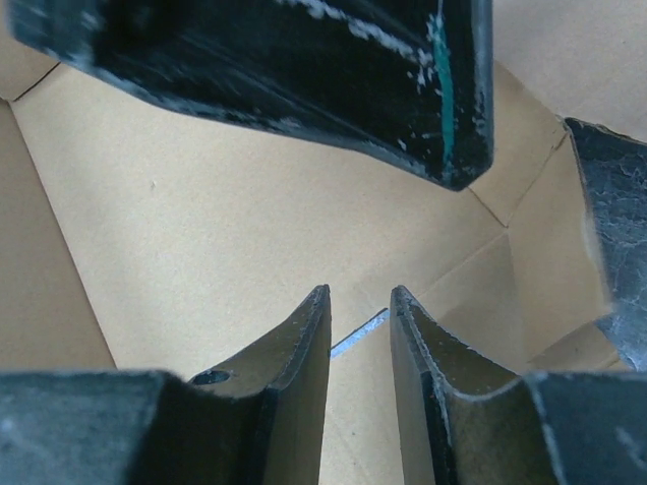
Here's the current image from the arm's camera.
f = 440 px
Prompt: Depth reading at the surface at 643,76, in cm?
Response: 12 centimeters

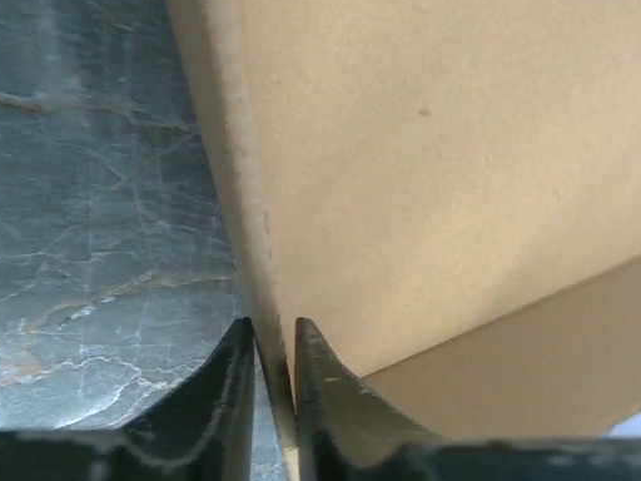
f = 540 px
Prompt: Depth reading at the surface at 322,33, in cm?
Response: 15 centimeters

